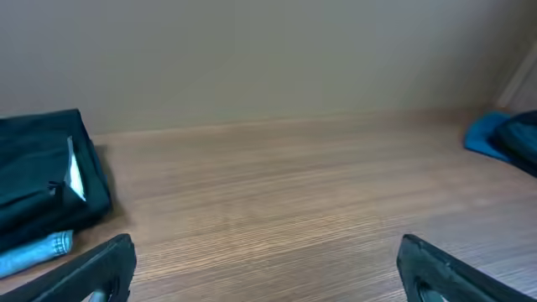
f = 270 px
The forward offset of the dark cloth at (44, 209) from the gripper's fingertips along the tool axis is 14.7 centimetres.
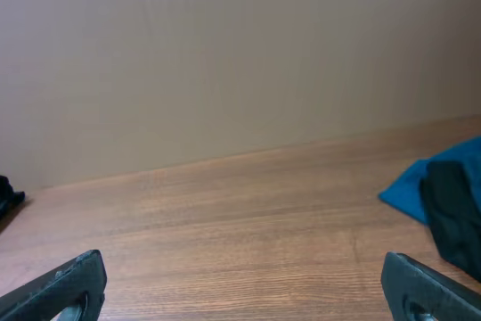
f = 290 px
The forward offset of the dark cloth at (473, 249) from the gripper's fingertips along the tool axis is 14.9 centimetres.
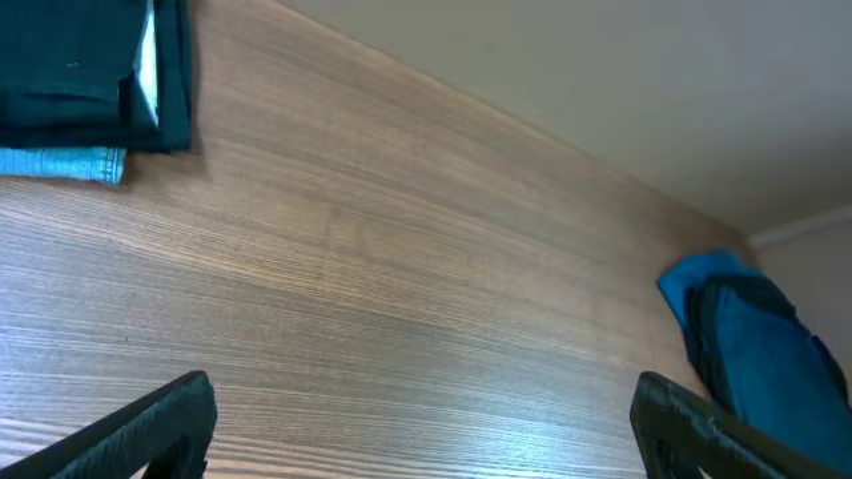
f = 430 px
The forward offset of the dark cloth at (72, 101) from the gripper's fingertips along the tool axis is 22.3 centimetres.
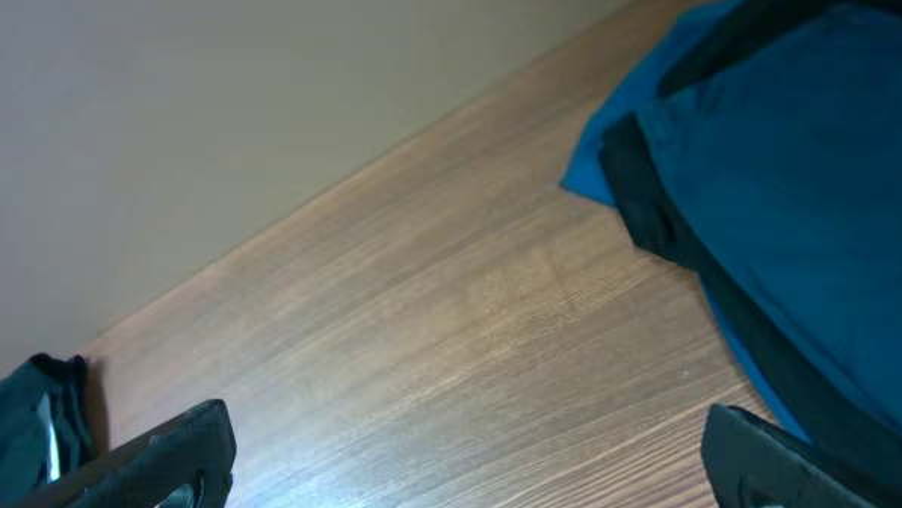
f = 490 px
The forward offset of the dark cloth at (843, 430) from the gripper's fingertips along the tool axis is 19.1 centimetres.
